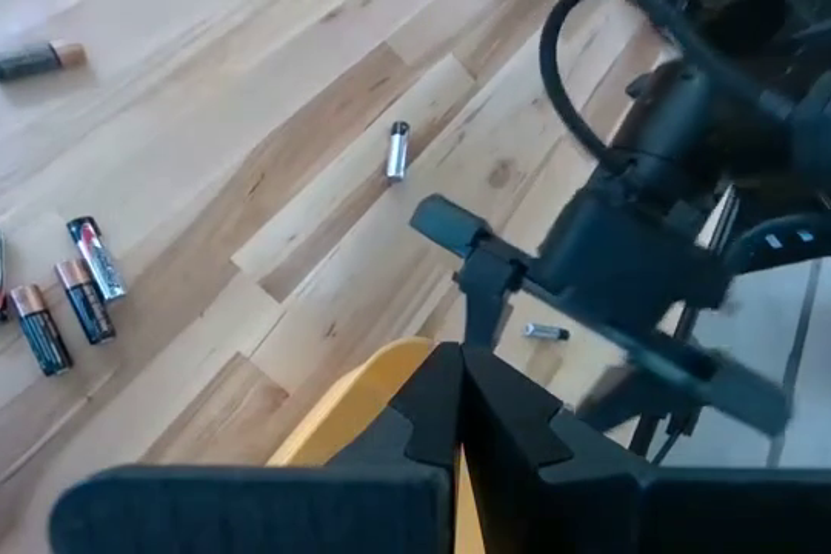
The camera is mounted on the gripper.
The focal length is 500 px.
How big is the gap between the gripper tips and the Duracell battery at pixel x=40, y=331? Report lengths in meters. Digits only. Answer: 0.254
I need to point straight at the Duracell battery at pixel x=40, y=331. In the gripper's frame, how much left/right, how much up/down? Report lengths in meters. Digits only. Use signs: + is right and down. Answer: [-0.207, 0.057]
